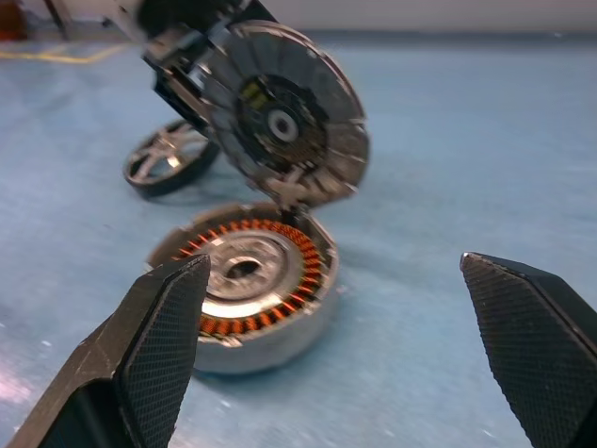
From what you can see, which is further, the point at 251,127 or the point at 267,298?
the point at 251,127

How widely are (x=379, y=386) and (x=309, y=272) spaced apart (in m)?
0.06

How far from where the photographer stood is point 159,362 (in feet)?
0.23

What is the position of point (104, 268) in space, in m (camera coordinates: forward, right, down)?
(0.239, -0.125, 0.029)

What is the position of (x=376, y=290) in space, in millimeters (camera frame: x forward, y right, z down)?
(203, 42, 36)

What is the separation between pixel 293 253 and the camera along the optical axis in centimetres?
19.1

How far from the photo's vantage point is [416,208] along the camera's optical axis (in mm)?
252

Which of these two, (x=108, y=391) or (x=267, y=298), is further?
(x=267, y=298)

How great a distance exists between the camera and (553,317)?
68 mm

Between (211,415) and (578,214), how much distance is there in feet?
0.80

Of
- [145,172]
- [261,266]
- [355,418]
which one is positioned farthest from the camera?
[145,172]

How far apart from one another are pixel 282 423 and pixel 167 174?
0.20 m

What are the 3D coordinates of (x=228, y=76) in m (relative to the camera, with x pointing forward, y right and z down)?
(0.176, -0.033, -0.070)

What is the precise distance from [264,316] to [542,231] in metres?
0.18

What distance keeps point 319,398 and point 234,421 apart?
3.8cm

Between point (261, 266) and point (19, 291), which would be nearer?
point (261, 266)

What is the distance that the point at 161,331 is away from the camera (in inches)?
2.77

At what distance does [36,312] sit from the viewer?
217 millimetres

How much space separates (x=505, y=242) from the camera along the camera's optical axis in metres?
0.22

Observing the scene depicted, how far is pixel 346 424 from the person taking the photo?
152 mm

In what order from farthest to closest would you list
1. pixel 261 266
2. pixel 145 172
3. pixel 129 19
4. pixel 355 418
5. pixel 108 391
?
pixel 145 172, pixel 129 19, pixel 261 266, pixel 355 418, pixel 108 391

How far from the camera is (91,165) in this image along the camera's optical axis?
34.9 centimetres
